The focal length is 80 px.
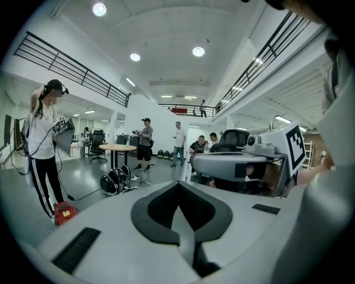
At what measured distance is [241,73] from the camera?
8.501 feet

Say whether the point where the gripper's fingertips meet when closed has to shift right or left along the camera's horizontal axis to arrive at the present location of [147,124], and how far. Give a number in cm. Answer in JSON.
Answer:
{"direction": "left", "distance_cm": 94.9}

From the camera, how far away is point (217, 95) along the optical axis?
5.298 meters

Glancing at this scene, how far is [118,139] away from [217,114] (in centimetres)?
589.8

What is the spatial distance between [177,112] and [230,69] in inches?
164.88

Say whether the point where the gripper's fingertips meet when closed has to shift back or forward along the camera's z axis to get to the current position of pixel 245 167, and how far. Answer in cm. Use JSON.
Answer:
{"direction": "back", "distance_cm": 2.7}

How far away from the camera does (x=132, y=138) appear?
4.015 meters

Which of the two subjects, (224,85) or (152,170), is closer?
(152,170)

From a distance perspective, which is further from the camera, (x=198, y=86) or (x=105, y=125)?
(x=198, y=86)

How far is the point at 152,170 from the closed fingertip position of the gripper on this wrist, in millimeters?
2787

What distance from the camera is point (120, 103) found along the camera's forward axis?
14.373 feet

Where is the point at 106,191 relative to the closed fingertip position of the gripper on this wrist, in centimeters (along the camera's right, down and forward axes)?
(-117.0, 78.5, 89.1)

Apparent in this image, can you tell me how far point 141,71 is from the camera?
439.5cm

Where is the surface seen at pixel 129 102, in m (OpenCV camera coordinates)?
(-3.090, -2.445, 4.752)

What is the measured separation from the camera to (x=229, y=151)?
2.345 feet

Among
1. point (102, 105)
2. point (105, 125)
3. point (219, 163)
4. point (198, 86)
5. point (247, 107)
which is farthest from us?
point (198, 86)

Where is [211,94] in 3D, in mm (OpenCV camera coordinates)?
(2772, -3633, 6042)

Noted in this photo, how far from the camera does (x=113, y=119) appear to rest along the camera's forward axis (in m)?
3.947

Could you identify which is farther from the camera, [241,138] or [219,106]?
[219,106]

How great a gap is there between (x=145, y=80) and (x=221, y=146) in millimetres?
7130

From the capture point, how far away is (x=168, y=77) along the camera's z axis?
5.196m

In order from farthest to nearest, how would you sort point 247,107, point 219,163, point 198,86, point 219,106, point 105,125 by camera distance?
point 198,86, point 219,106, point 105,125, point 247,107, point 219,163

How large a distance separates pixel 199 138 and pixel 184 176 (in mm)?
1195

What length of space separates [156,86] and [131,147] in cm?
633.5

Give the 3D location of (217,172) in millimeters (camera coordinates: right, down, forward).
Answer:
(49, 40, 94)

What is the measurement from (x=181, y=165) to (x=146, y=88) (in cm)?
626.2

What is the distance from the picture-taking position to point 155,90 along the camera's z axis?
683.6cm
